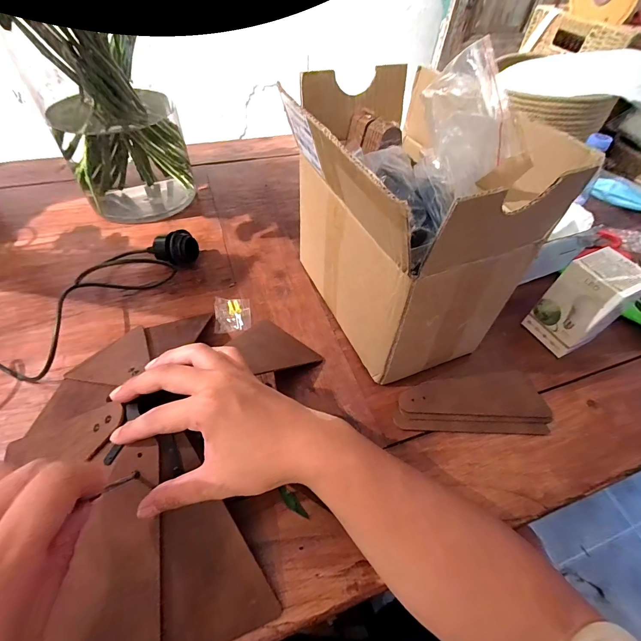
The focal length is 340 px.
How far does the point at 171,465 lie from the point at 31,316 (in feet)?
1.181

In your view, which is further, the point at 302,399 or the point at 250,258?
the point at 250,258

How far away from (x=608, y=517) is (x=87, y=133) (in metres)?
1.533

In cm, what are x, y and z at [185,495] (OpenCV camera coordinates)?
(-9.7, 12.6, 24.4)

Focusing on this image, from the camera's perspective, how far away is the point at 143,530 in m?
0.258

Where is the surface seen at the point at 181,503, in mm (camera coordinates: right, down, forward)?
(-100, 132, 244)

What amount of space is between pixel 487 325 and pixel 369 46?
127.0 centimetres

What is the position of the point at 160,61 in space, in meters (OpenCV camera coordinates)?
(-0.578, -0.936, 1.221)

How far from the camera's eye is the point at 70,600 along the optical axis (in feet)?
0.821

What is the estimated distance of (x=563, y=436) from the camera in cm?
38.4

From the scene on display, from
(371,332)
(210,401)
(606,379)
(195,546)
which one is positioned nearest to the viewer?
(210,401)

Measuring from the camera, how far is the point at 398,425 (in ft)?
1.259

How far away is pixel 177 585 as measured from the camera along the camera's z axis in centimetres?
26.0

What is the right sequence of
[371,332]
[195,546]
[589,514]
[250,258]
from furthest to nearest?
[589,514] → [250,258] → [371,332] → [195,546]

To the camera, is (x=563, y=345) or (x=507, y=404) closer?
(x=507, y=404)

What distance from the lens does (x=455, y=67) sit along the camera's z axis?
1.042 ft

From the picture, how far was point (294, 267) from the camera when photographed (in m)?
0.542

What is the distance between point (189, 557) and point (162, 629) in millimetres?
50

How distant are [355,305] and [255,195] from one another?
0.405m

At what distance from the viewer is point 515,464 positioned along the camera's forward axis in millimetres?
364

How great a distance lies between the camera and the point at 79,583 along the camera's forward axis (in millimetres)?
251

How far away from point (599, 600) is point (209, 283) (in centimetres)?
123.4

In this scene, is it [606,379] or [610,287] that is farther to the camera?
[606,379]
